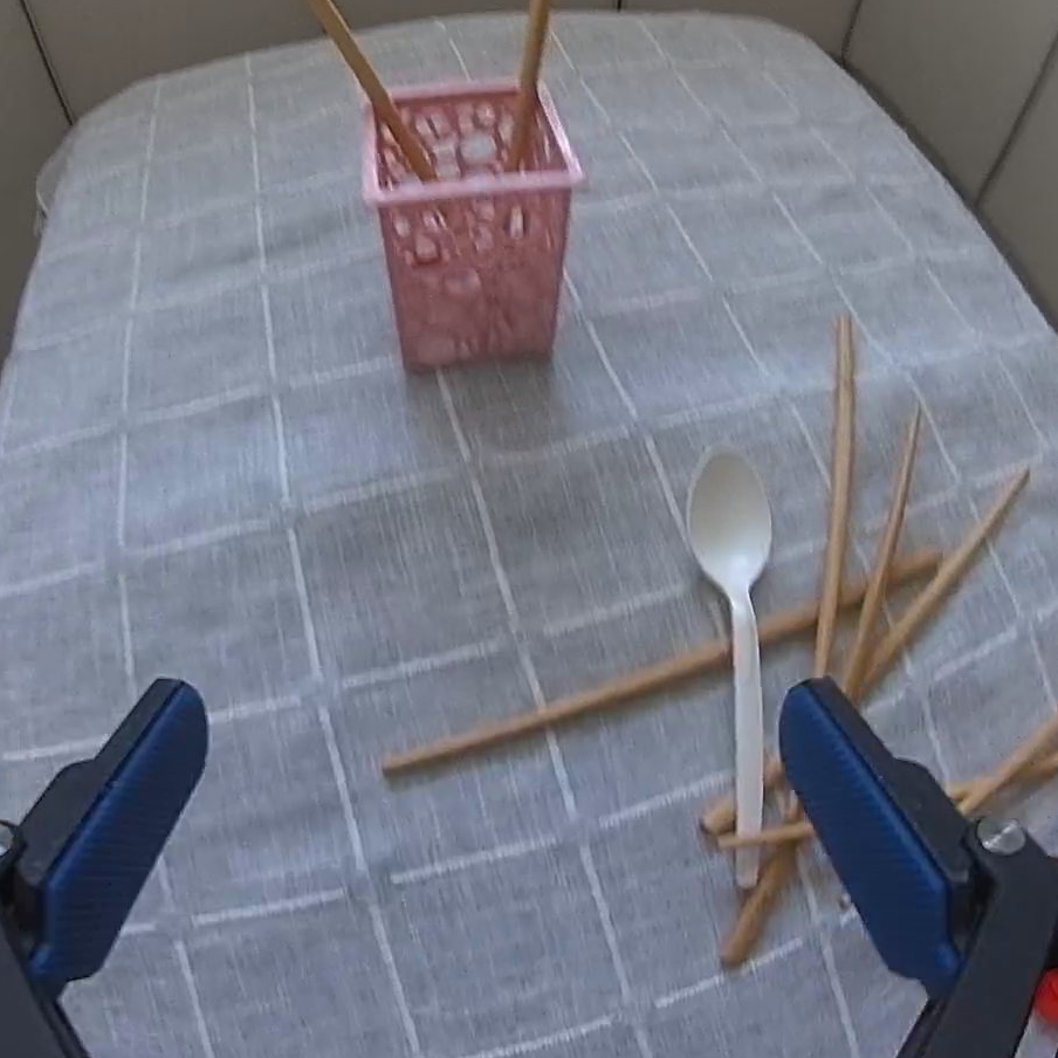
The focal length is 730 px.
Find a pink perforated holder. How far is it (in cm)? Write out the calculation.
Pixel: (474, 239)
Edge pixels: (381, 231), (569, 211)
Apparent span = √((569 - 381)² + (231 - 211)²) = 189 px
True span ≈ 6.5 cm
Depth = focal length · true span / apparent span = 730 · 6.5 / 189 = 25.1 cm
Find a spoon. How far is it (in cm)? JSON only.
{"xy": [728, 508], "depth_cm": 26.4}
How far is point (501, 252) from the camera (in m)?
0.253
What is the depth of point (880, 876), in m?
0.061
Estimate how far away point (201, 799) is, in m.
0.217
